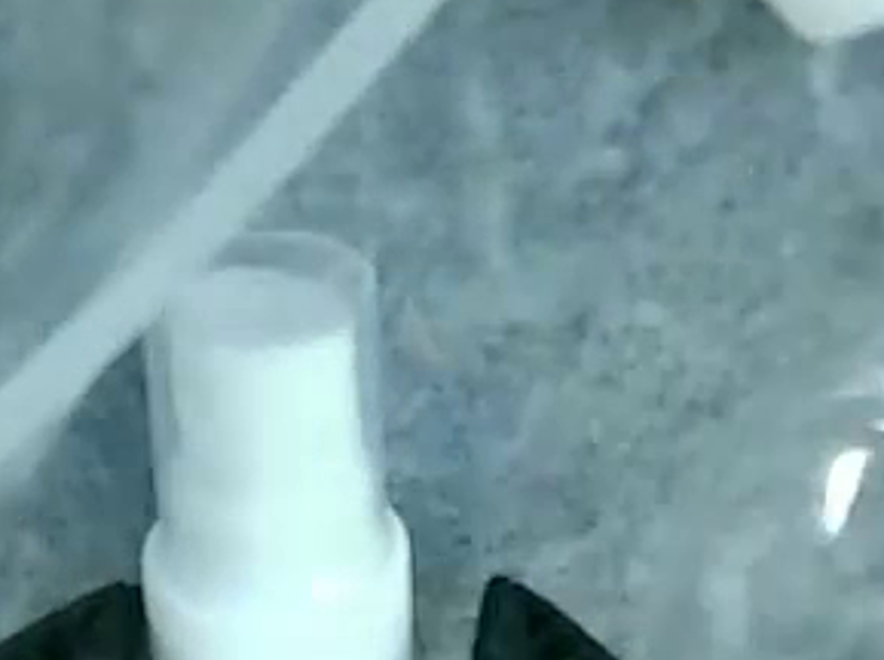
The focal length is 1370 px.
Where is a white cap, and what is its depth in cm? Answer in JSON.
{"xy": [279, 551], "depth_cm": 10.6}
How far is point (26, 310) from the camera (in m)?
0.115
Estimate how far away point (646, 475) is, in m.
0.122
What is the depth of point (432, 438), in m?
0.121
